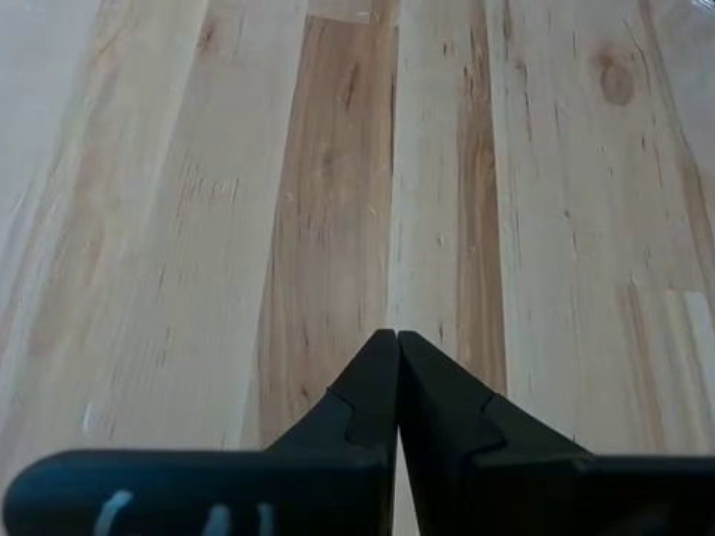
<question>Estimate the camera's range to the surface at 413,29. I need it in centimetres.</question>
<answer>23.0 cm</answer>
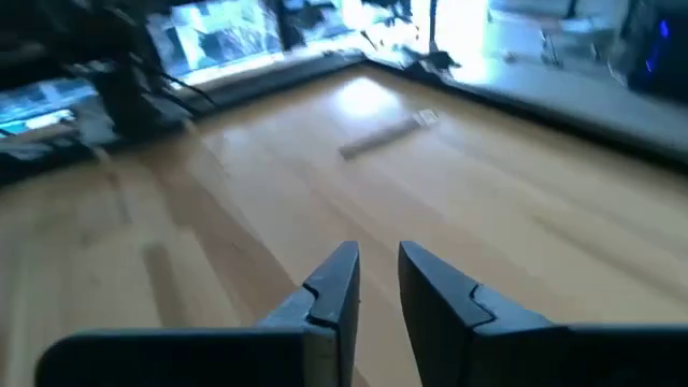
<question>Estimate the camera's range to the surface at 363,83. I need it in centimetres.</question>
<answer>54.7 cm</answer>
